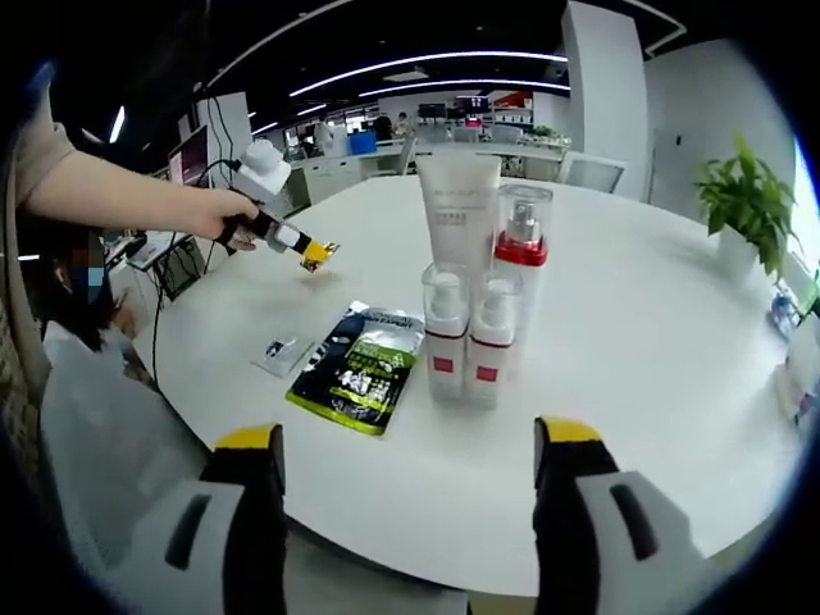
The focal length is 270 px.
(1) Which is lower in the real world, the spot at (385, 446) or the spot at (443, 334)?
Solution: spot at (385, 446)
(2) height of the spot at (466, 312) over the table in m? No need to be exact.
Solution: 0.10
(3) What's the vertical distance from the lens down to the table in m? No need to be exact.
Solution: 0.21
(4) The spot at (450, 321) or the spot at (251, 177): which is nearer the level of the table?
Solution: spot at (450, 321)
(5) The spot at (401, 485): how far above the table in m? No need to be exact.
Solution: 0.00
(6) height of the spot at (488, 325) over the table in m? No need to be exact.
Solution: 0.10
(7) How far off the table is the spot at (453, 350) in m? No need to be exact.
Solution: 0.07
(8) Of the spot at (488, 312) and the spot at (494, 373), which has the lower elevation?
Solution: spot at (494, 373)
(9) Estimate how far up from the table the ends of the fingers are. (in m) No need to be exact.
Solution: 0.09
